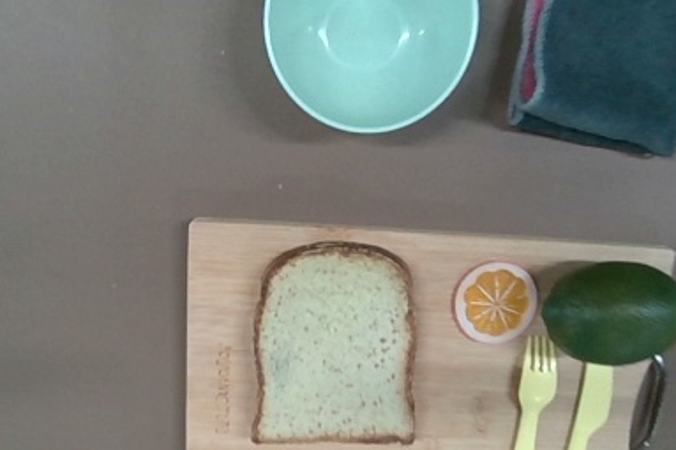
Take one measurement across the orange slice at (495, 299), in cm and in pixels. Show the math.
Real size ≈ 5.6 cm
Opposite edges: (495, 262), (495, 341)
Size in pixels = 341 − 262 = 79 px
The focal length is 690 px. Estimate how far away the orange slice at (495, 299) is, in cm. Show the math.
Depth = focal length × real size / size in pixels = 690 × 5.6 / 79 = 48.9 cm
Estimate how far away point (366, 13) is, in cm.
41.5
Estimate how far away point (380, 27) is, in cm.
41.8
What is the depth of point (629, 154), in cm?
45.2
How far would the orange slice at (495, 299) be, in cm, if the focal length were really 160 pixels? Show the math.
Depth = focal length × real size / size in pixels = 160 × 5.6 / 79 = 11.3 cm
